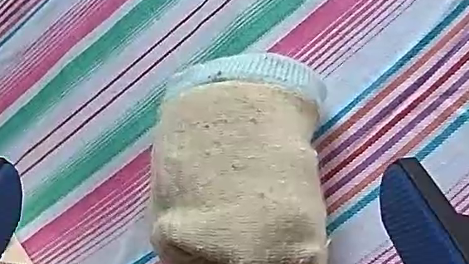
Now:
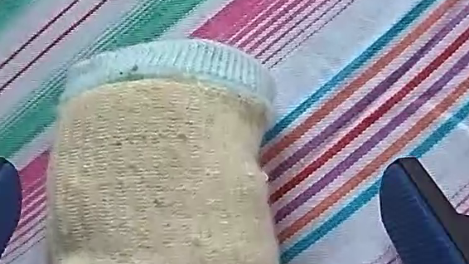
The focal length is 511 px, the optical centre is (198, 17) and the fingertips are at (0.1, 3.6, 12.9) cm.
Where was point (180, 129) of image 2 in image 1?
[251, 115]
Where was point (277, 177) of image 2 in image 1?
[328, 161]
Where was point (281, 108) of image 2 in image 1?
[332, 107]
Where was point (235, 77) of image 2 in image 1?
[293, 80]
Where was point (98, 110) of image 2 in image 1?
[191, 103]
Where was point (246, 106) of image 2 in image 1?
[301, 101]
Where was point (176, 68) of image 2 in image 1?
[249, 73]
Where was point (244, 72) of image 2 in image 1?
[300, 77]
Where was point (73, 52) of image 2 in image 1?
[171, 69]
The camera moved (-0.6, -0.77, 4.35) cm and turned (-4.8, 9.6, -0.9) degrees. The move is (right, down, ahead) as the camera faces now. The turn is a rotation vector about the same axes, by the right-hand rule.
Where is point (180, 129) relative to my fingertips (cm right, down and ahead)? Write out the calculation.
Same point in image 1: (251, 115)
Lens distortion: small
Without the rotation = (251, 115) rotated by (4.8, -9.6, 0.9) degrees = (164, 71)
Parallax in y = 71 - 129 = -58 px
Pixels from centre = 71 - 17 = 54 px
Depth = (focal length × move down - pixels from centre × move ahead) / parallax = (511 × (-0.77) - 54 × 4.35) / (-58) = (-393.47 - 234.9) / (-58) = -628.37 / (-58) = 10.8 cm
Right of the camera = (x - centre x) × depth / focal length = (180 - 198) × 10.8 / 511 = -0.4 cm
Down from the camera = (y - centre y) × depth / focal length = (129 - 17) × 10.8 / 511 = 2.4 cm
From the fingertips = (right, down, depth) - fingertips = (-0.4, 2.4, 10.8) - (0.1, 3.6, 12.9) = (-0.5, -1.2, -2.1) cm
Between the fingers? maybe
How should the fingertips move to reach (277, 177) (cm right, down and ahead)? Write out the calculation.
Same point in image 1: (328, 161)
Lens distortion: noticeable, but triangulation still works here
Without the rotation = (328, 161) rotated by (4.8, -9.6, 0.9) degrees = (236, 114)
Parallax in y = 114 - 177 = -63 px
Pixels from centre = 114 - 17 = 97 px
Depth = (focal length × move down - pixels from centre × move ahead) / parallax = (511 × (-0.77) - 97 × 4.35) / (-63) = (-393.47 - 421.95) / (-63) = -815.42 / (-63) = 12.9 cm
Right of the camera ≈ 2.1 cm
Down from the camera ≈ 4.2 cm
From the fingertips = (right, down, depth) - fingertips = (2.1, 4.2, 12.9) - (0.1, 3.6, 12.9) = (2.0, 0.6, 0.0) cm
Between the fingers? yes
